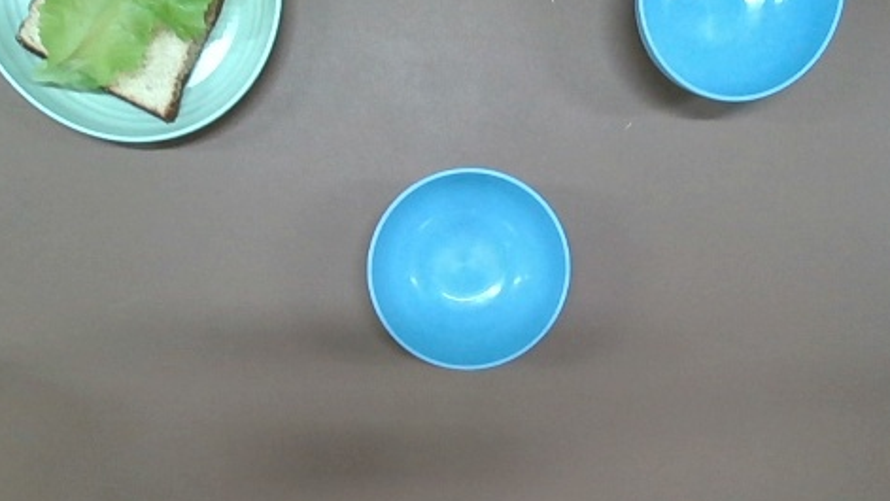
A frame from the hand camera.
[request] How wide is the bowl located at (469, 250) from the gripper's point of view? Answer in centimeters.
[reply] 13.5 cm
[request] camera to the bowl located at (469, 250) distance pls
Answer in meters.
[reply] 0.522 m
